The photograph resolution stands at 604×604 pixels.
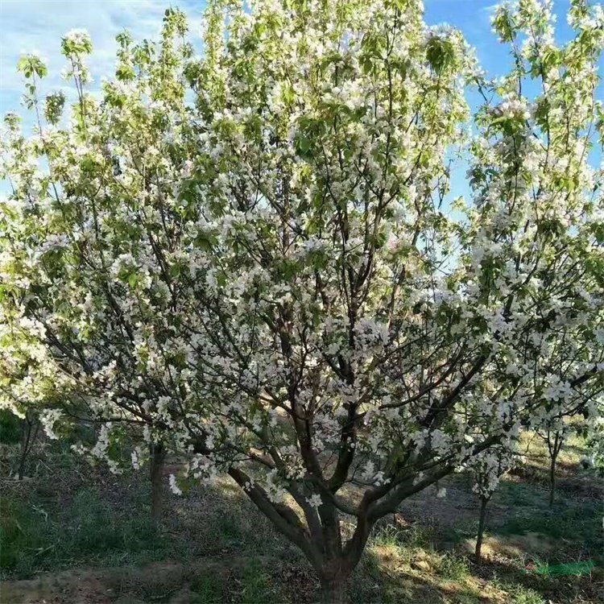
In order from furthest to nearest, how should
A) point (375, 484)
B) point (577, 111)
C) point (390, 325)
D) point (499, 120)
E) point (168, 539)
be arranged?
point (168, 539), point (375, 484), point (390, 325), point (577, 111), point (499, 120)

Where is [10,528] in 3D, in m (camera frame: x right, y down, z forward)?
(-5.74, 4.46, 12.04)

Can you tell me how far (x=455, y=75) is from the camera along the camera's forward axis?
703cm

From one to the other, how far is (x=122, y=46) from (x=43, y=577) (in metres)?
8.85

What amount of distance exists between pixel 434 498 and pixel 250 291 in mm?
14287

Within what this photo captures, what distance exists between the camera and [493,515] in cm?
1684

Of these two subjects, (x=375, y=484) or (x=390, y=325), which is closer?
(x=390, y=325)

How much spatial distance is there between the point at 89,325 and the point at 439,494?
6.92 metres

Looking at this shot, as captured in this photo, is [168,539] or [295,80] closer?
[295,80]

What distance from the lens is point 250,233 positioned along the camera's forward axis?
247 inches

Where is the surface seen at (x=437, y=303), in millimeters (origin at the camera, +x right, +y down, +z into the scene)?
(1375, 12, 6199)

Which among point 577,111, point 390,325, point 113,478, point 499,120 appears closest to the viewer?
point 499,120

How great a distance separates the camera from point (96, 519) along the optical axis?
512 inches

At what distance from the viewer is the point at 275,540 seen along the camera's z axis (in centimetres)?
1331

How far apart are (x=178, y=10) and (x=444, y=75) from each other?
15.6ft

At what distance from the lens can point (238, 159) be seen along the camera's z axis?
6.95 m

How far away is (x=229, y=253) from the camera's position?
6.63 meters

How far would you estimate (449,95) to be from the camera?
6895mm

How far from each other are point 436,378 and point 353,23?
4924 mm

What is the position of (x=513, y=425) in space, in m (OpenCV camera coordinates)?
(2.26, 1.32, 6.53)

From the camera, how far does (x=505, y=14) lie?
6270 millimetres

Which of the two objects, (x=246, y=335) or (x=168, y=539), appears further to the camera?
(x=168, y=539)

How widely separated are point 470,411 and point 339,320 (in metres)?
2.07
